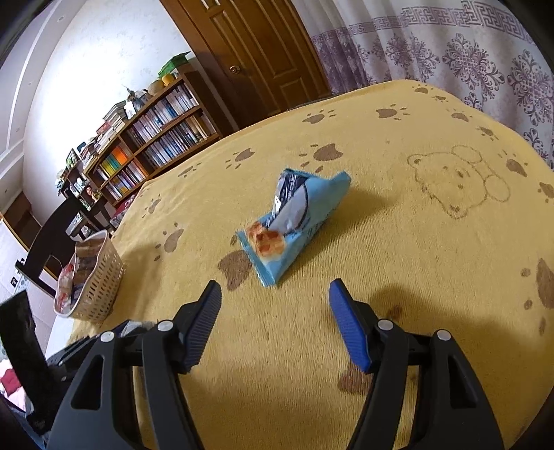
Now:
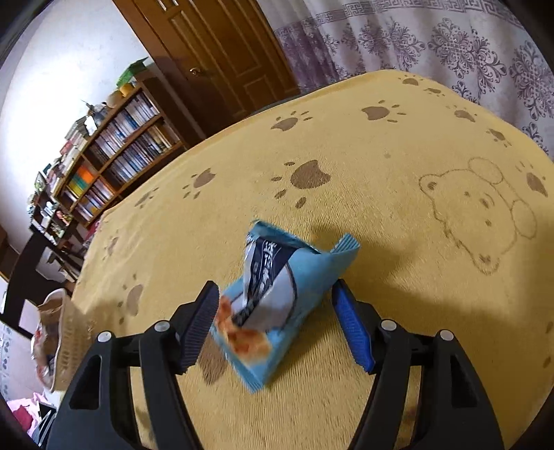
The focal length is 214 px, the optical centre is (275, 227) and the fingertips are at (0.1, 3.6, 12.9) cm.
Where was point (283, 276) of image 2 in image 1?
[300, 190]
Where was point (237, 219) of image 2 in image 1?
[270, 181]
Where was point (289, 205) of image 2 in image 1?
[310, 170]
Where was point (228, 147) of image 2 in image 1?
[266, 133]
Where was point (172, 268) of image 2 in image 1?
[212, 215]
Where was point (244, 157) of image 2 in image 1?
[278, 140]
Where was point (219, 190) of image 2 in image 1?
[256, 162]
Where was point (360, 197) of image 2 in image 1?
[362, 166]
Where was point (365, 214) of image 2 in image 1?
[364, 176]
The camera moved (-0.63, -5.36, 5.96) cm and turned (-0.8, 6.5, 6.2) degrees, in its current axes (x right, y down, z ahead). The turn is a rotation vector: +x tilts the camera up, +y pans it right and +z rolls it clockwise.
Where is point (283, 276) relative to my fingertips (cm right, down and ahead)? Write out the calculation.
In image 1: (300, 190)
Lens distortion: small
Without the rotation = (300, 190) rotated by (0.8, -6.5, -6.2) degrees = (271, 186)
Parallax in y = 186 - 276 = -90 px
Pixels from centre = 186 - 227 = -41 px
Depth = (focal length × move down - pixels from centre × move ahead) / parallax = (214 × (-5.36) - (-41) × 5.96) / (-90) = (-1147.04 - (-244.36)) / (-90) = -902.68 / (-90) = 10.0 cm
Right of the camera = (x - centre x) × depth / focal length = (283 - 275) × 10.0 / 214 = 0.4 cm
Down from the camera = (y - centre y) × depth / focal length = (276 - 227) × 10.0 / 214 = 2.3 cm
Offset = (right, down, depth) - fingertips = (0.4, 2.3, 10.0) - (0.1, 3.6, 12.9) = (0.3, -1.3, -2.9) cm
If I closed now, would that point be between the fingertips? no
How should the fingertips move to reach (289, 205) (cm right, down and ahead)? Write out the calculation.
In image 1: (310, 170)
Lens distortion: small
Without the rotation = (310, 170) rotated by (0.8, -6.5, -6.2) degrees = (279, 165)
Parallax in y = 165 - 205 = -40 px
Pixels from centre = 165 - 227 = -62 px
Depth = (focal length × move down - pixels from centre × move ahead) / parallax = (214 × (-5.36) - (-62) × 5.96) / (-40) = (-1147.04 - (-369.52)) / (-40) = -777.52 / (-40) = 19.4 cm
Right of the camera = (x - centre x) × depth / focal length = (289 - 275) × 19.4 / 214 = 1.3 cm
Down from the camera = (y - centre y) × depth / focal length = (205 - 227) × 19.4 / 214 = -2.0 cm
Offset = (right, down, depth) - fingertips = (1.3, -2.0, 19.4) - (0.1, 3.6, 12.9) = (1.2, -5.6, 6.5) cm
If I closed now, would that point be between the fingertips? no
